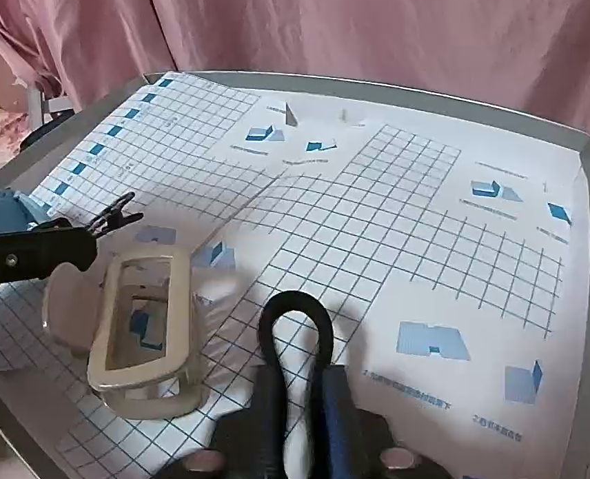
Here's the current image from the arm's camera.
What's the depth of the spot at (x=548, y=161) in this frame?
I'd estimate 198 millimetres.
What's the depth of the spot at (x=518, y=49) in this frame?
I'd estimate 485 millimetres.
What's the depth of the spot at (x=304, y=367) in this frame?
I'd estimate 143 millimetres.
